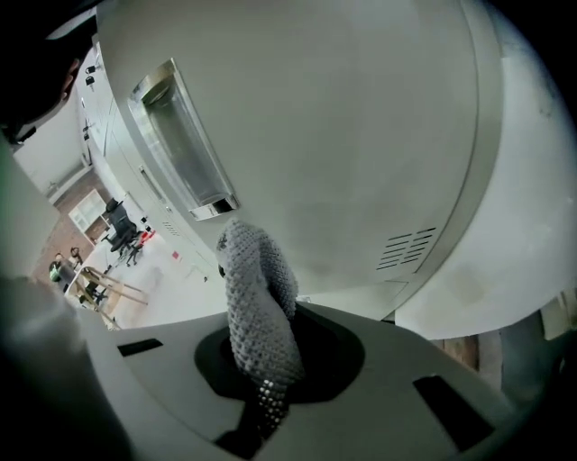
Find a grey knitted cloth and give the pixel. -> (256, 296)
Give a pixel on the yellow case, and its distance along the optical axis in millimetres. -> This image doesn't seem to have a yellow case in it.
